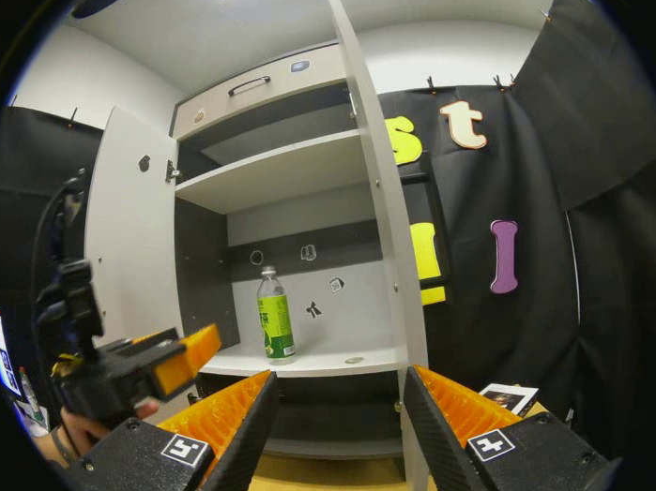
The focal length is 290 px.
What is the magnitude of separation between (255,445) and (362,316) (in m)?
0.641

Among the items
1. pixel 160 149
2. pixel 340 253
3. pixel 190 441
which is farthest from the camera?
pixel 340 253

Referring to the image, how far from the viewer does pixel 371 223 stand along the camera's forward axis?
733 mm

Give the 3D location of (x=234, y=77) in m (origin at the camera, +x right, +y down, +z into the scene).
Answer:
(-0.256, -0.540, 0.600)

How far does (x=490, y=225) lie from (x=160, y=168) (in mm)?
1008

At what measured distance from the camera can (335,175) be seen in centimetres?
66.2

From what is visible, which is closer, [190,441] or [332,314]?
[190,441]

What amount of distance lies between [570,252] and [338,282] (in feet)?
2.941

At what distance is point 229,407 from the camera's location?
0.099 metres

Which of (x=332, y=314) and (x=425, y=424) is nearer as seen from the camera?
(x=425, y=424)

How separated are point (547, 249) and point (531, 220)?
136 millimetres

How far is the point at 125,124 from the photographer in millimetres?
422

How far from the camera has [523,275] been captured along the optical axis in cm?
81.1

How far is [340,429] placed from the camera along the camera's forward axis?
1.607 feet

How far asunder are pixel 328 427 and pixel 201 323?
0.422 metres

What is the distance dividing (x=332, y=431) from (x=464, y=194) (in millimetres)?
905

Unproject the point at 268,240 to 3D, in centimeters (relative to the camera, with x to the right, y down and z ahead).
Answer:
(-17.1, -1.9, 81.5)

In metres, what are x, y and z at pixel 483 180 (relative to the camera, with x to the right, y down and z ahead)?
(0.554, -0.283, 0.881)

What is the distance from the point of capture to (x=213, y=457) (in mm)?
60

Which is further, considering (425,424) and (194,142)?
(194,142)

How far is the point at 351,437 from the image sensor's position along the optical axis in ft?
1.465

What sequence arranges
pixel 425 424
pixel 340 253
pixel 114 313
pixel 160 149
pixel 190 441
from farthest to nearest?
pixel 340 253 > pixel 160 149 > pixel 114 313 > pixel 425 424 > pixel 190 441

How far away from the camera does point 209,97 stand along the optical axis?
2.011ft
